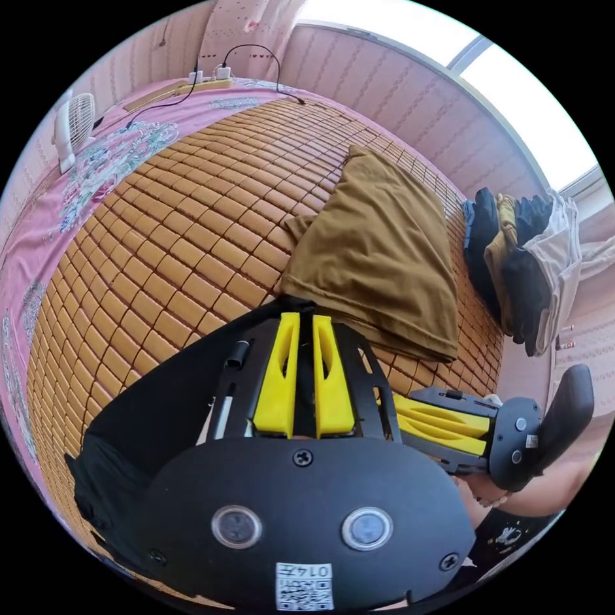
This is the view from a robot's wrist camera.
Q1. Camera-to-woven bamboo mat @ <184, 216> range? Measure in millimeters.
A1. ~168 mm

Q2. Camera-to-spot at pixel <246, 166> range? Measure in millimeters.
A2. ~205 mm

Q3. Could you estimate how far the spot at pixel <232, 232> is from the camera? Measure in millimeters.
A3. ~178 mm

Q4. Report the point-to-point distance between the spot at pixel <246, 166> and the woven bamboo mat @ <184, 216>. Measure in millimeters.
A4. ~112 mm

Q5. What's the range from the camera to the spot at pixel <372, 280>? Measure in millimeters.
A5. ~180 mm

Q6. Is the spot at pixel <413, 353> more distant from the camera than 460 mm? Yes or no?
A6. no

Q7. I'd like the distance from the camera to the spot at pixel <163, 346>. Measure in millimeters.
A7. ~136 mm

